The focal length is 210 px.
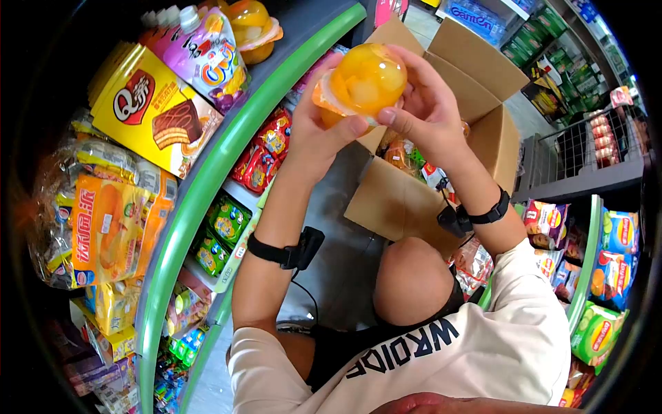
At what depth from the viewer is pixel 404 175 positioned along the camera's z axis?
0.45 meters

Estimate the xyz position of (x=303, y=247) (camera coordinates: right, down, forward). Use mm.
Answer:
(-48, 65, 314)

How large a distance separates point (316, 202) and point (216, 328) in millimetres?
539

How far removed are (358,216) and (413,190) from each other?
5.51 inches

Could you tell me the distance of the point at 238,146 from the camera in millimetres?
275

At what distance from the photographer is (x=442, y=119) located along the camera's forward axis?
0.18 m

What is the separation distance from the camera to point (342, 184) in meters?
0.72

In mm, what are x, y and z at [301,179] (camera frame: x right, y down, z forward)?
(-39, -29, 239)

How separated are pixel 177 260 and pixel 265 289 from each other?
0.484 feet

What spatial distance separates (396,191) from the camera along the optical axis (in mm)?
459

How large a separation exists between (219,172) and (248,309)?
19.7 cm

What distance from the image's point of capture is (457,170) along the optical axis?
218 mm

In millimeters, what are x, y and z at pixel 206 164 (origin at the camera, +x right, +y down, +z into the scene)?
(-178, -55, 250)

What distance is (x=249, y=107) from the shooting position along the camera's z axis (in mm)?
267

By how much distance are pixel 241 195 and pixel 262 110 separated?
0.778 feet

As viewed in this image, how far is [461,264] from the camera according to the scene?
60.2 centimetres

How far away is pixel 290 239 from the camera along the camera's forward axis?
28.2 cm
